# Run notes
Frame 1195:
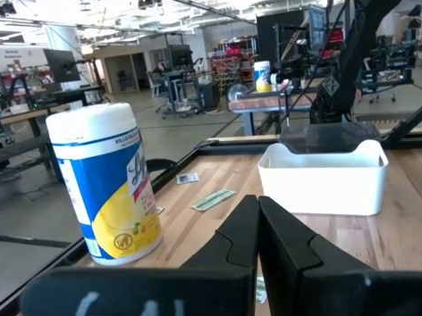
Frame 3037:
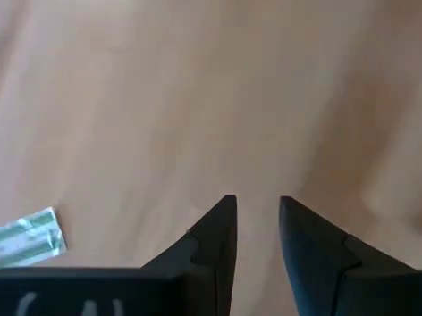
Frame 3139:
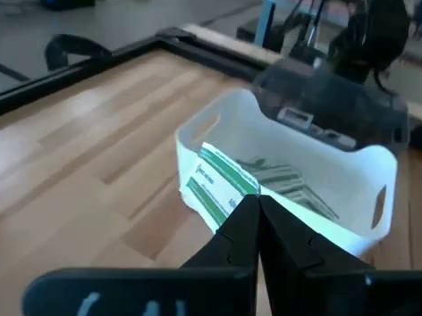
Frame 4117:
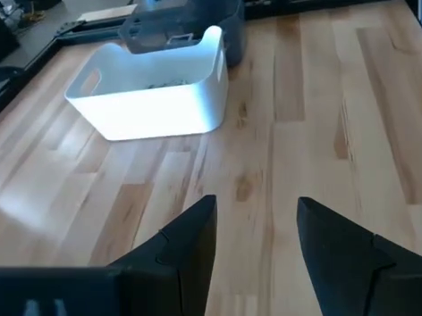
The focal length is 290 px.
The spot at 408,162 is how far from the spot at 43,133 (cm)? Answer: 51 centimeters.
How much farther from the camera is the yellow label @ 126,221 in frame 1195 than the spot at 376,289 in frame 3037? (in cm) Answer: 34 centimeters.
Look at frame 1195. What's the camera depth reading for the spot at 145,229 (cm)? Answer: 41 centimeters.
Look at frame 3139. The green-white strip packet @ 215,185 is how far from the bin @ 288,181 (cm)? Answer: 12 centimeters.
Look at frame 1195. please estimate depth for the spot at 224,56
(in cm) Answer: 485 centimeters.
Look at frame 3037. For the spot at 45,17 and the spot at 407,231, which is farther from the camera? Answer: The spot at 45,17.
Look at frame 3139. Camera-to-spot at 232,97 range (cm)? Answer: 34 centimeters.
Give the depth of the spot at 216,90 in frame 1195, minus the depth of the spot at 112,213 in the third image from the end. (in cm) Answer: 472 centimeters.
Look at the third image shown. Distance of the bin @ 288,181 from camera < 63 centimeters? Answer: Yes.
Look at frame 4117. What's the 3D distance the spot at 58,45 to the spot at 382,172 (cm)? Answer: 72 centimeters.
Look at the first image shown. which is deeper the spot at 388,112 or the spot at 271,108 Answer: The spot at 388,112.
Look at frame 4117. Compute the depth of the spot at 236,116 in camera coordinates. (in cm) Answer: 39 centimeters.
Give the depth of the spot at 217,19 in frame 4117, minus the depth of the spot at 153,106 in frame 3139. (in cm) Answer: 11 centimeters.
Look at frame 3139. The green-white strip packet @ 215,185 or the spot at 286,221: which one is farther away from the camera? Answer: The green-white strip packet @ 215,185.
